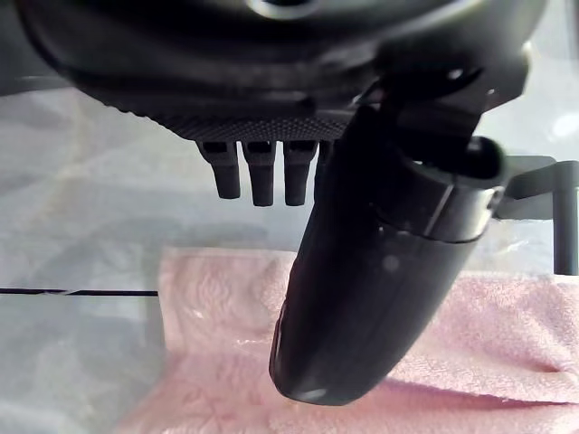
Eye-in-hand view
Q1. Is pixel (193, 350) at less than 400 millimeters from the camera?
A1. Yes.

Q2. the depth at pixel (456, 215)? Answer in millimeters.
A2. 48

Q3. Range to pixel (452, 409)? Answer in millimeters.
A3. 191

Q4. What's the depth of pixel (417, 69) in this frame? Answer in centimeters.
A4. 5

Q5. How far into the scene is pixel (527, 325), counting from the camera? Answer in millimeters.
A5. 194

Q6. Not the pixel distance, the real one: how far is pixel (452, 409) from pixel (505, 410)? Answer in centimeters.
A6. 4

